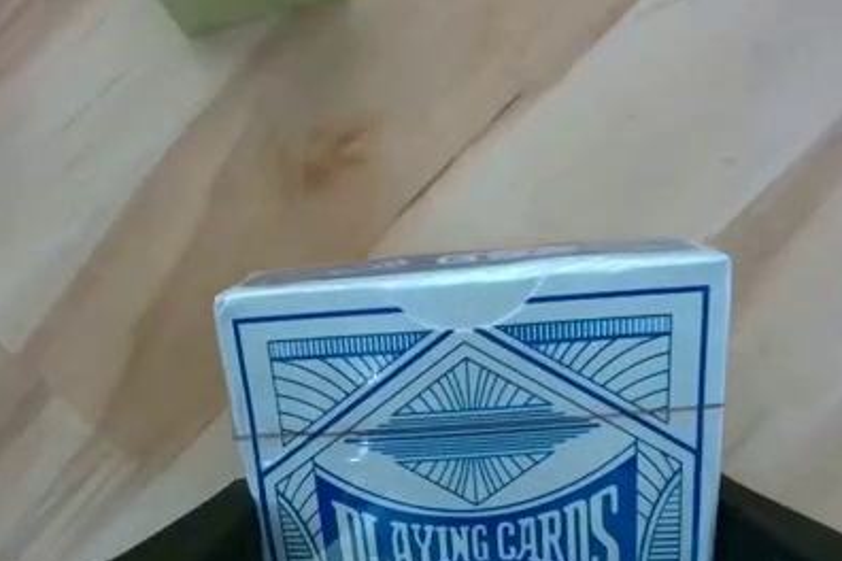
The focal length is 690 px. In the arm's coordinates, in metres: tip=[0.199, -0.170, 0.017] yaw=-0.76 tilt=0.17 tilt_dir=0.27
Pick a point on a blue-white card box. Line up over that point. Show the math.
Blue-white card box: pixel (475, 392)
Where the gripper would land: (471, 504)
Offset right in the picture: about -0.003 m
Offset up in the picture: about 0.022 m
Picture right, in the arm's axes = (cos(yaw), sin(yaw)) = (cos(-0.76), sin(-0.76)) = (0.725, -0.689)
Picture up, in the arm's axes = (-sin(yaw), cos(yaw)) = (0.689, 0.725)
Move = offset right * picture right + offset up * picture up = -0.003 * (0.725, -0.689) + 0.022 * (0.689, 0.725) = (0.013, 0.018) m
Goal = tip + move = (0.199, -0.170) + (0.013, 0.018) = (0.212, -0.152) m
Length of the move = sqrt(0.013^2 + 0.018^2) = 0.022 m
Lined up already (within 0.02 m)? 0.022 >= 0.02, so no
